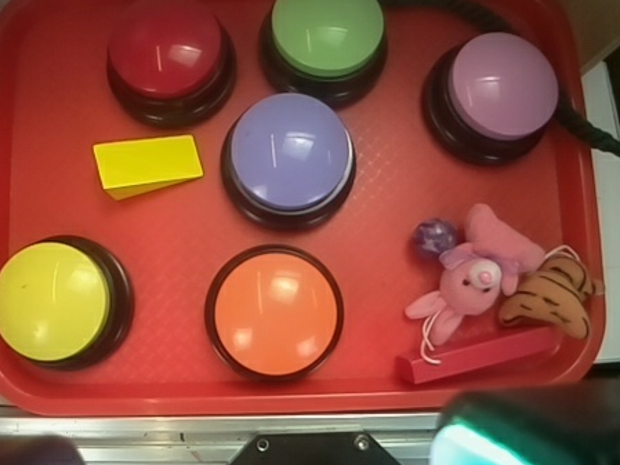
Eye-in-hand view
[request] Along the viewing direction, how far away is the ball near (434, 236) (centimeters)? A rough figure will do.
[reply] 28
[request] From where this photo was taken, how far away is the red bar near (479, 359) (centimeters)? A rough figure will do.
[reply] 28
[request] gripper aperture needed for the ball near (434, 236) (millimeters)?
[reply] 25
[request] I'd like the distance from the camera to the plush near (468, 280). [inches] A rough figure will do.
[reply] 11
